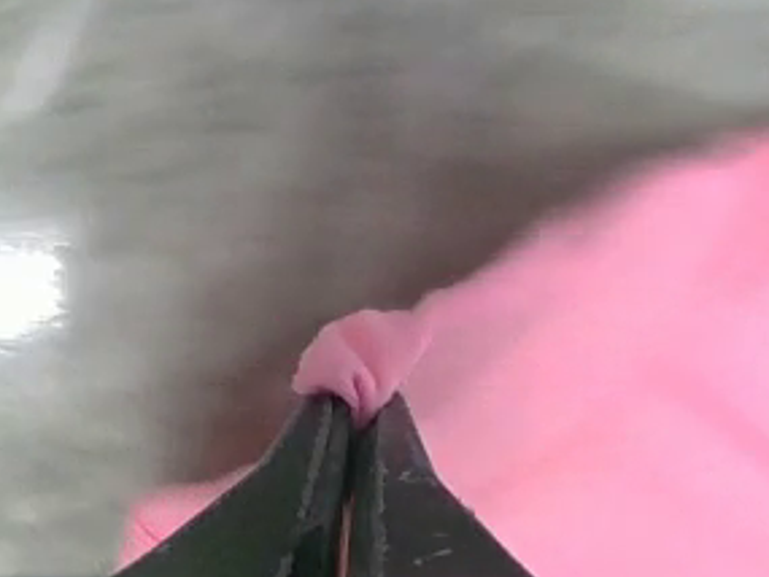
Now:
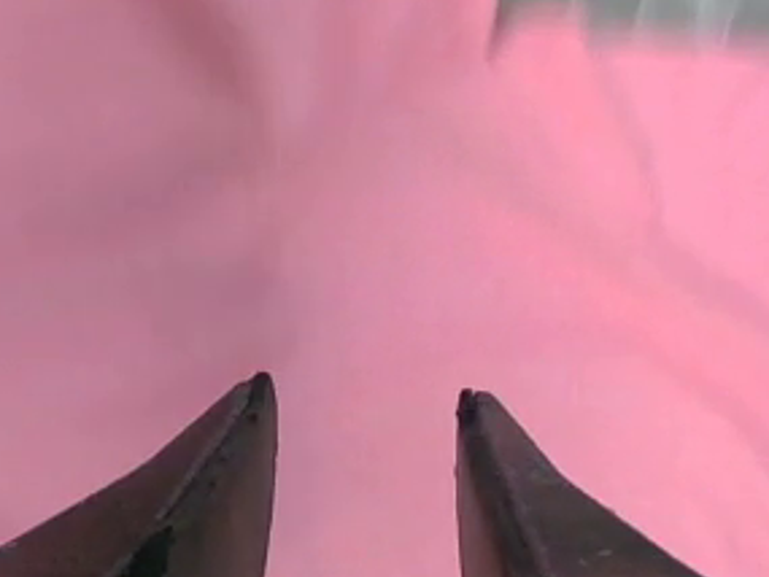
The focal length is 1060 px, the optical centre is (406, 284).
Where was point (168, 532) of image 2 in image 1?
on the gripper
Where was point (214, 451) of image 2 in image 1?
on the gripper
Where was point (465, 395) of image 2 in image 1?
on the gripper
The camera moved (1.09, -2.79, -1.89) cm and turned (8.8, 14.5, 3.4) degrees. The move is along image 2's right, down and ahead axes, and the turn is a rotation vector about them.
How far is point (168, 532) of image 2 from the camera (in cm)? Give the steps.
Same point in image 1: it moves with the camera, so can't triangulate
Estimated depth ≈ 9.1 cm
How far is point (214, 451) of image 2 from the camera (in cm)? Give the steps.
Same point in image 1: it moves with the camera, so can't triangulate
Estimated depth ≈ 11.3 cm
